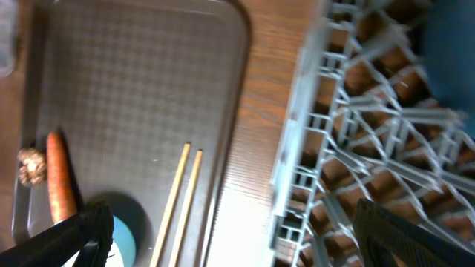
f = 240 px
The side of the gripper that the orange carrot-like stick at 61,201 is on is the left.
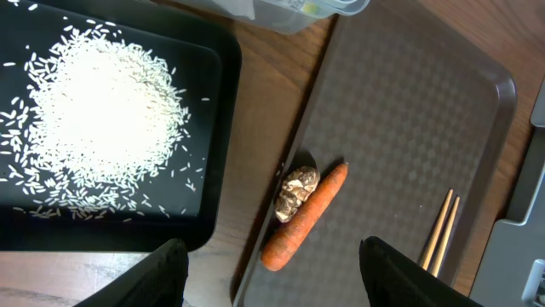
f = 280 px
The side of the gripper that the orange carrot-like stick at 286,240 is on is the right.
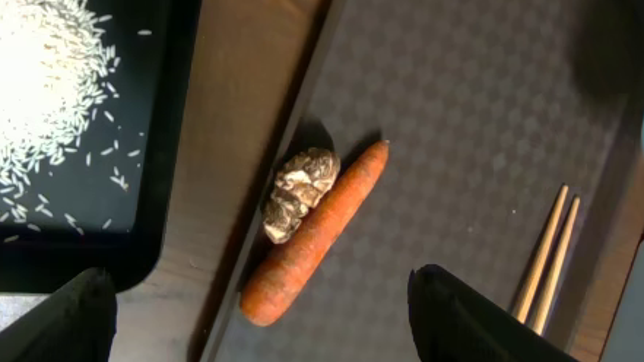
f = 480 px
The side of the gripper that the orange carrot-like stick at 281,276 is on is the right.
